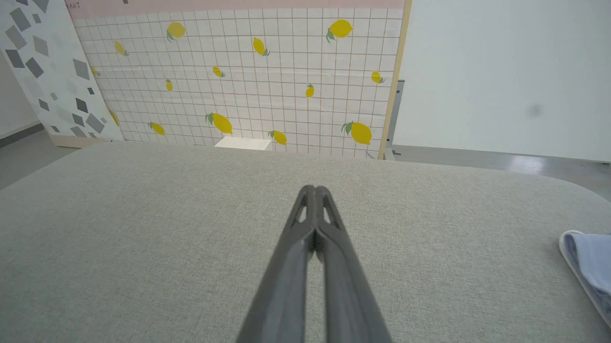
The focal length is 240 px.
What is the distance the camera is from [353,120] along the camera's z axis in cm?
91.2

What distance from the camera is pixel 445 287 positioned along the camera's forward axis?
0.223 metres

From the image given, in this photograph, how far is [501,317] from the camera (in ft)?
0.657

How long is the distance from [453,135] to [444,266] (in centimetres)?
99.9

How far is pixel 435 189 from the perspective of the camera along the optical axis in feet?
1.186

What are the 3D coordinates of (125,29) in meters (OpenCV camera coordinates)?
(-0.698, -0.554, 0.885)

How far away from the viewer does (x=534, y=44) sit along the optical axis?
2.687 feet

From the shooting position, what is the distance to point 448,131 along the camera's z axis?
1.048m

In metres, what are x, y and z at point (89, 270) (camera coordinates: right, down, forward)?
(-0.234, 0.107, 0.247)

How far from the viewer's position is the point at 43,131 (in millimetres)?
1478

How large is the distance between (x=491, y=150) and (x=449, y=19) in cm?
60.4

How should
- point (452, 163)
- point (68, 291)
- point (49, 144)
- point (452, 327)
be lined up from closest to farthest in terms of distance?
point (452, 327)
point (68, 291)
point (452, 163)
point (49, 144)

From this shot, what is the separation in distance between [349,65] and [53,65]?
1361 millimetres

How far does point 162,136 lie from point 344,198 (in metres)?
1.108

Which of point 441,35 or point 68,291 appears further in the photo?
point 441,35

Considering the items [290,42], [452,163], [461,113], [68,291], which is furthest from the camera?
[452,163]

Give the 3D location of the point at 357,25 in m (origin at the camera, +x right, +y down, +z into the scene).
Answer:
(0.166, -0.467, 0.747)

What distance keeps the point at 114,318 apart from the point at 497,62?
1.254 m

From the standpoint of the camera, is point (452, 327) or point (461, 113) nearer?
point (452, 327)

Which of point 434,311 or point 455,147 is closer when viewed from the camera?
point 434,311

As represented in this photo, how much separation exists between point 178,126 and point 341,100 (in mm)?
753

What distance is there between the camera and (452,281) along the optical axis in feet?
0.752

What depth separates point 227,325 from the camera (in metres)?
0.203
